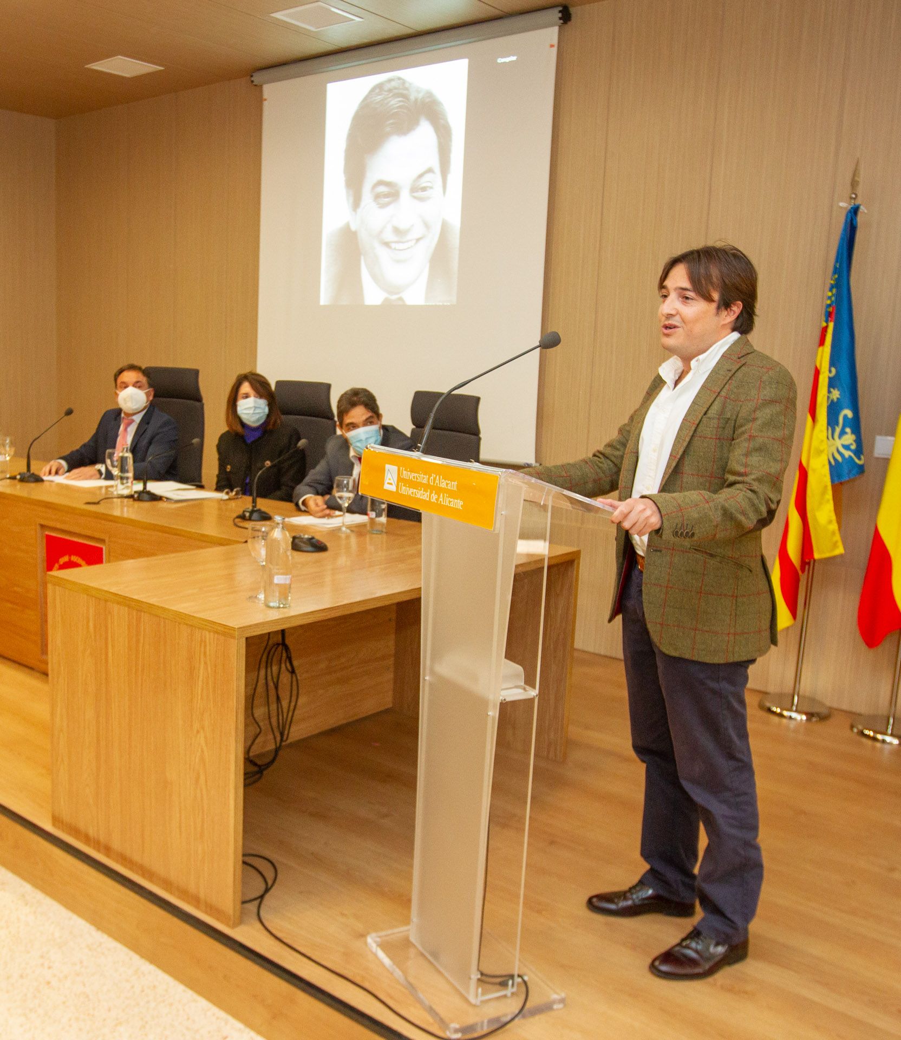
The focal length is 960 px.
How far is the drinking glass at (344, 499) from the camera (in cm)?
308.2
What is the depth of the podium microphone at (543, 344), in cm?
205.5
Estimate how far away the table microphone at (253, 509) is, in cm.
329.9
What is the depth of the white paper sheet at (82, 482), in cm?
412.5
